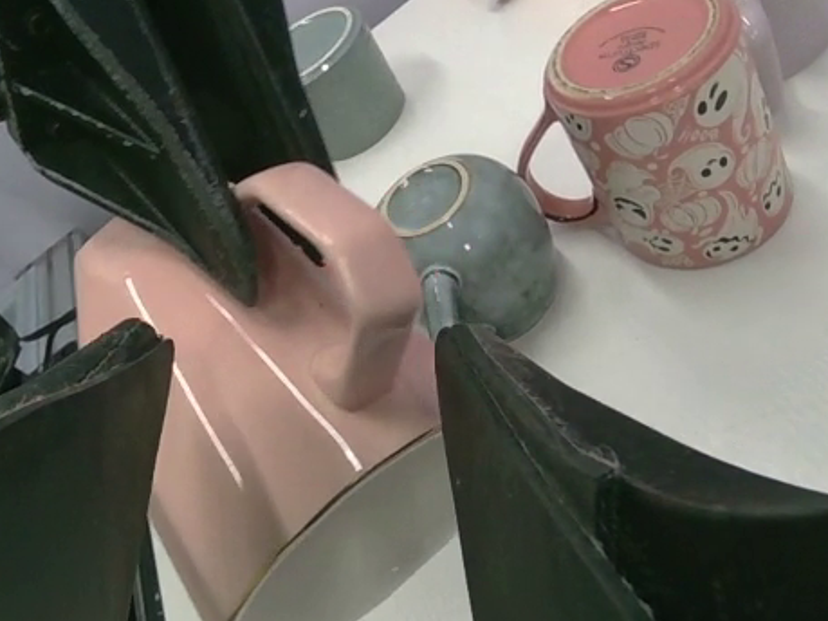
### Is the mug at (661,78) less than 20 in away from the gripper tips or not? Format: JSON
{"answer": true}

